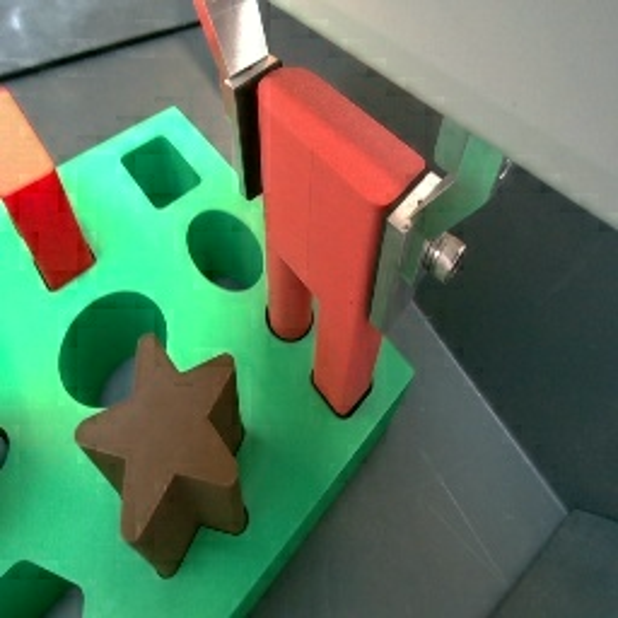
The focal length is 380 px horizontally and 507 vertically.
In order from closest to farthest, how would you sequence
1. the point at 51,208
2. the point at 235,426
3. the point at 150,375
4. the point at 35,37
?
1. the point at 150,375
2. the point at 235,426
3. the point at 51,208
4. the point at 35,37

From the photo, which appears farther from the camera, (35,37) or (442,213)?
(35,37)

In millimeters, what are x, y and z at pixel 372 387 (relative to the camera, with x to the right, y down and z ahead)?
(36, 30, 191)

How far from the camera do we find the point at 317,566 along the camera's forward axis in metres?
0.198

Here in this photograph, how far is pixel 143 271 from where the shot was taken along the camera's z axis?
0.700 ft

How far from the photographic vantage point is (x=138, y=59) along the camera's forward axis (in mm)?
400

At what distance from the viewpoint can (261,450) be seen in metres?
0.173

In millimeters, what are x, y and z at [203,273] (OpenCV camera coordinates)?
(-69, -19, 267)

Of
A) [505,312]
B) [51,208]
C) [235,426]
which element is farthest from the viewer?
[505,312]

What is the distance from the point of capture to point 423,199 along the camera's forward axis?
0.106 m

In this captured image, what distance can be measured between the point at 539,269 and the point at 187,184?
235 millimetres

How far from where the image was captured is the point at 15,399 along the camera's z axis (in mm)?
175

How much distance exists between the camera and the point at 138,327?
227 millimetres

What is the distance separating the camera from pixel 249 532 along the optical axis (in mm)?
158

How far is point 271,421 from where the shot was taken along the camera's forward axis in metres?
0.180

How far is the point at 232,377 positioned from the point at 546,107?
109mm

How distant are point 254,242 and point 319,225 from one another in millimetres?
113

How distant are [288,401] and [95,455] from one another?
8.8cm

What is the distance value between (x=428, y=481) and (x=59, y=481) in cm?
19.1

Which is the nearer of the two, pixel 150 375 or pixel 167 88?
pixel 150 375

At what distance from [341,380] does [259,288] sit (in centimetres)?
7.2

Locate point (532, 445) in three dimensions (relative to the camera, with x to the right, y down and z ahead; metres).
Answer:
(0.142, 0.063, 0.231)

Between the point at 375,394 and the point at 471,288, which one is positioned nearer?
the point at 375,394
